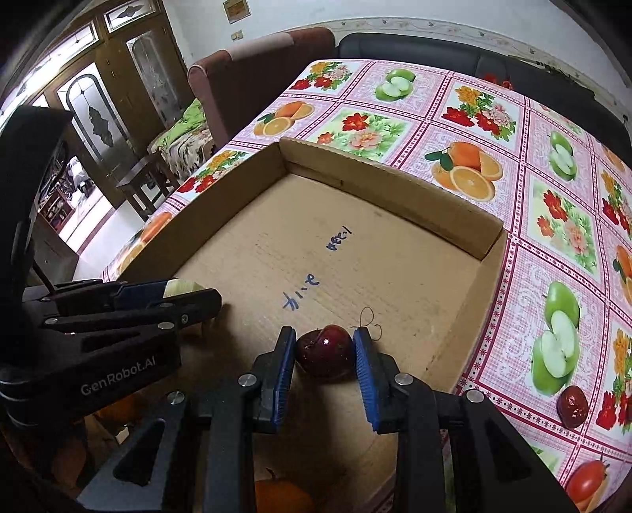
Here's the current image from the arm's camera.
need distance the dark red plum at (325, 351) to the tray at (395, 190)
12.0 cm.
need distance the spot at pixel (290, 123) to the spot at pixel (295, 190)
14.0 cm.
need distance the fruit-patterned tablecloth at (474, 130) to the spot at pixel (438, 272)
20.2 cm.
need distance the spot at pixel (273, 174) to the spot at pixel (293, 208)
5.1 cm.
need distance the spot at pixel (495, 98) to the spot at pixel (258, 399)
40.0 cm.
